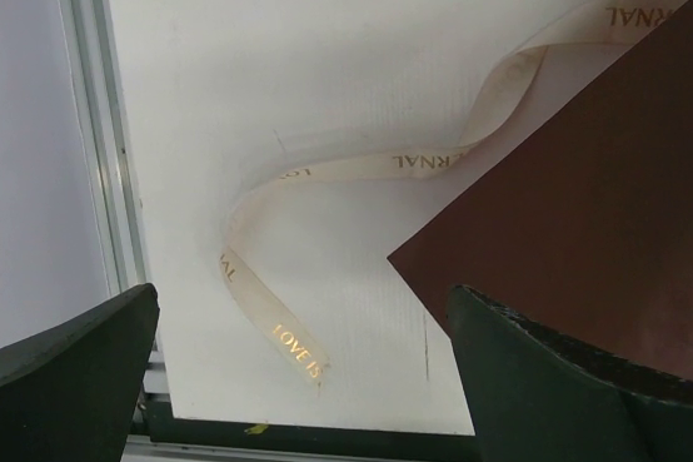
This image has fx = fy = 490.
Question: Lateral shift needed to align the end effector with the cream ribbon? Report lengths in centimeters. Positive means right.
Answer: 17.8

